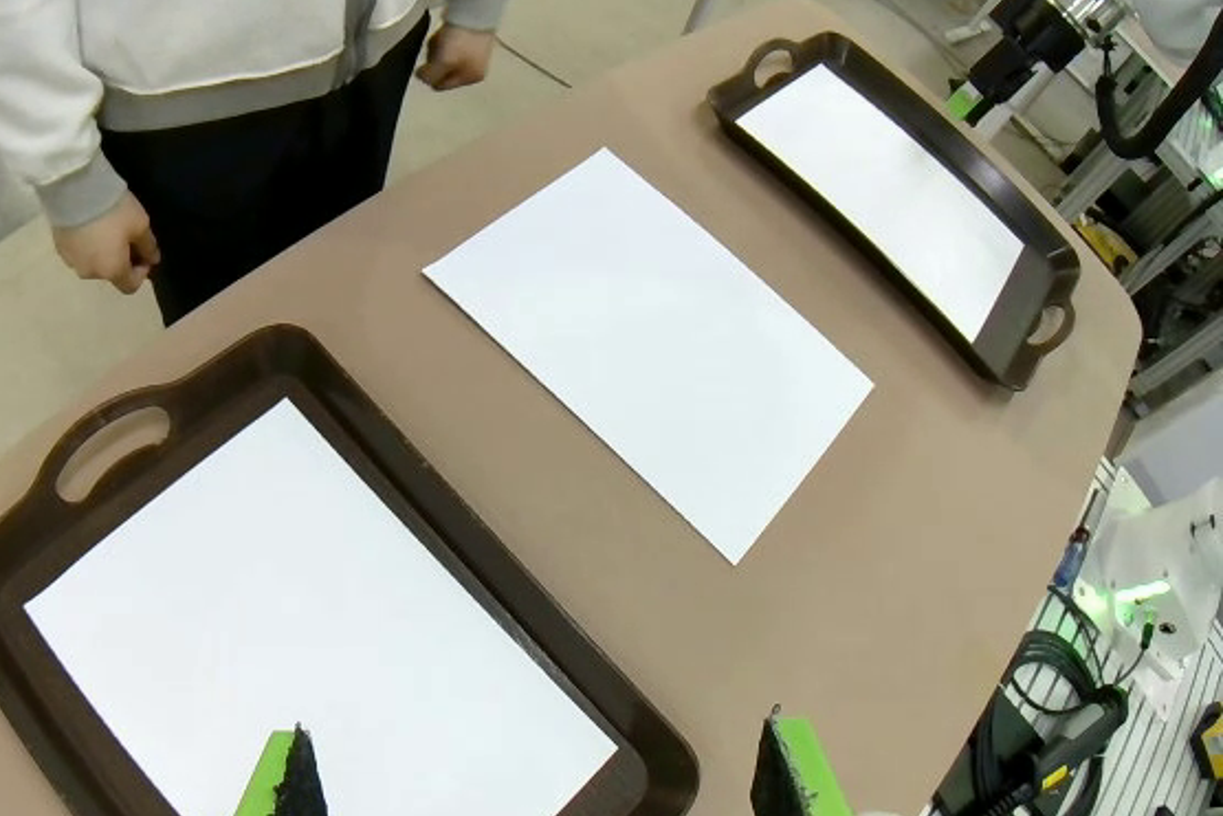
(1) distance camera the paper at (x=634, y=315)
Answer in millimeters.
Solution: About 566 millimeters.
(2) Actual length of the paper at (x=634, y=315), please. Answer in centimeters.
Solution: About 29.3 centimeters.
